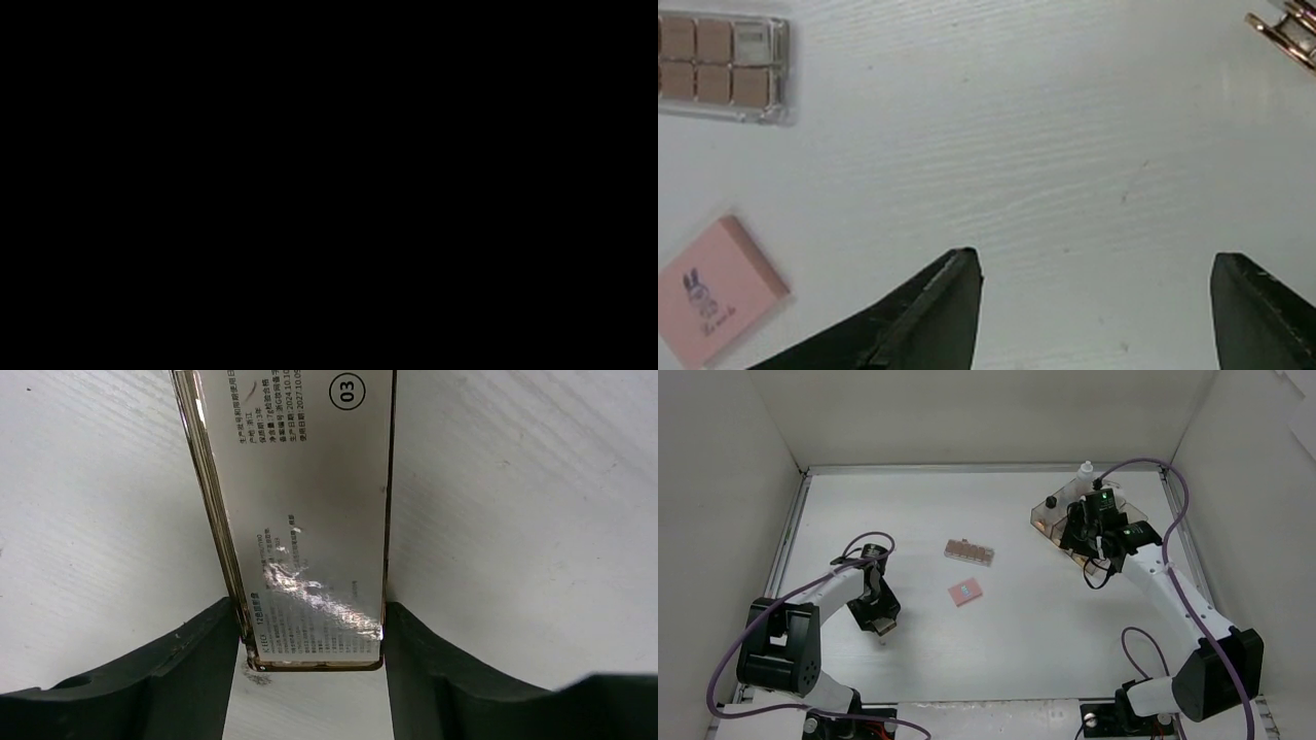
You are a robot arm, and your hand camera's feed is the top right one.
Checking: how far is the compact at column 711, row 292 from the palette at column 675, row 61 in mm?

118

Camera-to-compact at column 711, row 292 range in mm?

367

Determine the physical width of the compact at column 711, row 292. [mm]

53

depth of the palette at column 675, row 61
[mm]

353

